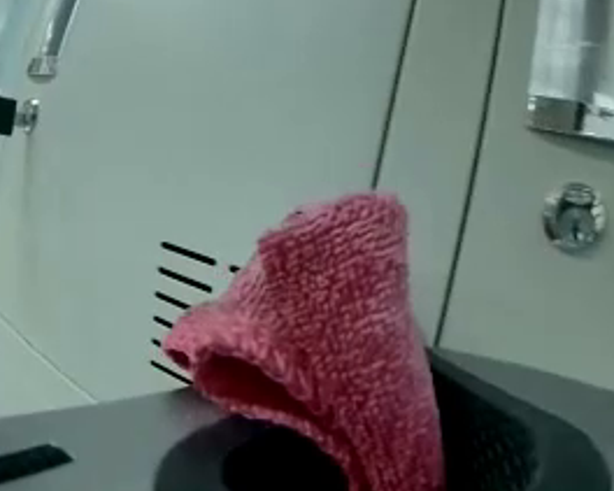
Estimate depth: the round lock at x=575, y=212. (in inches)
about 4in

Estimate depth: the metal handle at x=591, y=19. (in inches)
about 3in

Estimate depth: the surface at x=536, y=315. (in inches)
about 4in

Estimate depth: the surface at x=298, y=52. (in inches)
about 5in

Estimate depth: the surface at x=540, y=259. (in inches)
about 4in

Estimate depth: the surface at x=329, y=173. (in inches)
about 5in

